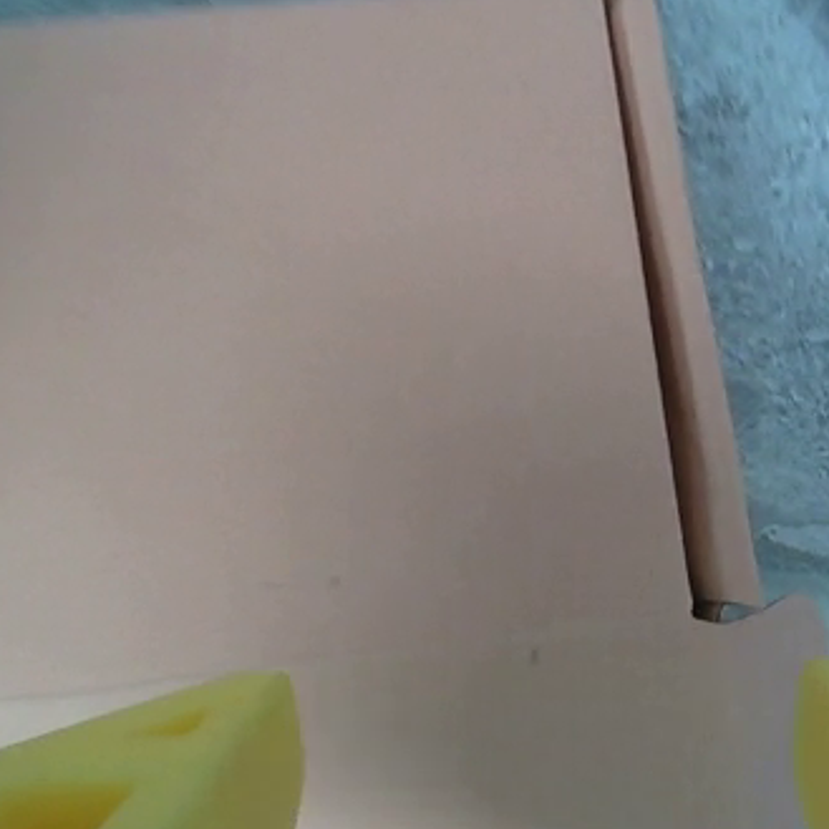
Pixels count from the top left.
claw alignment to the box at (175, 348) = 5 centimeters left, 2 centimeters up
the box ahead of fingertips along the approach axis = 5 centimeters
